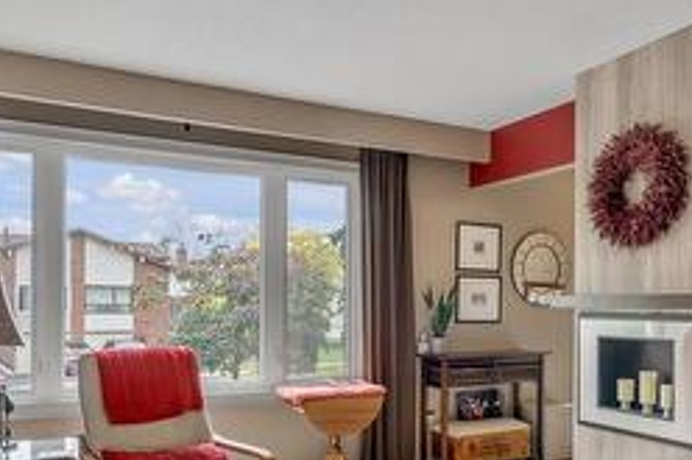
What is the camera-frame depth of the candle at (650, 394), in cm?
337.9
